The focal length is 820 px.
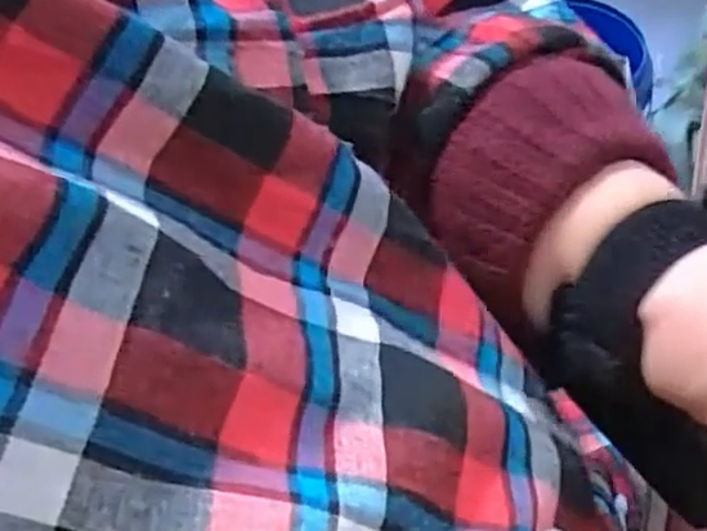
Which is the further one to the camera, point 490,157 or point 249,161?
point 490,157

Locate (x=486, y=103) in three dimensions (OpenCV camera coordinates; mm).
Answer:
(39, -48, 237)

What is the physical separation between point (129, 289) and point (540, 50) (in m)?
0.149

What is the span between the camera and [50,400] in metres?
0.144

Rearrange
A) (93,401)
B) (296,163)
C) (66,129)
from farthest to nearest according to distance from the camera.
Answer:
(296,163)
(66,129)
(93,401)

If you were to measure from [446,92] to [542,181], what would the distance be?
4.4 centimetres

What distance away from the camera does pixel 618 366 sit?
0.217 meters

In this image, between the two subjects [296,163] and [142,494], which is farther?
[296,163]

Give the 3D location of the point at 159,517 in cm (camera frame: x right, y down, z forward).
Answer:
(-3.0, 4.0, 14.7)

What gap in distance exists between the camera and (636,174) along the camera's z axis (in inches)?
8.75

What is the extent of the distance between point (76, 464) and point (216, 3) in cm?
10.7

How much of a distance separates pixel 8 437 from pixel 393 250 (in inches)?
3.81

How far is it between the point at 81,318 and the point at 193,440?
2.8 cm

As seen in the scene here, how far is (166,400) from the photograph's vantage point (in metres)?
0.155

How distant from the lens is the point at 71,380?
0.481 ft

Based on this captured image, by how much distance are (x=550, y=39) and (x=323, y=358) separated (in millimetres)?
130

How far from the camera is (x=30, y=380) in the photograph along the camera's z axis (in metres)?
0.143

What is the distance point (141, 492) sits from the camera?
5.82 inches

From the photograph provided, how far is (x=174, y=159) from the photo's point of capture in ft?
0.597

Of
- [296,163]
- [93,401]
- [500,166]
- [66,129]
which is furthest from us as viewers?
[500,166]

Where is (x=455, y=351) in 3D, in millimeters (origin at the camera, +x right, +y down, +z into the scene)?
(27, 22, 213)

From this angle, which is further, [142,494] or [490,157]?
[490,157]

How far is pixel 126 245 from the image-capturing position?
16.1cm
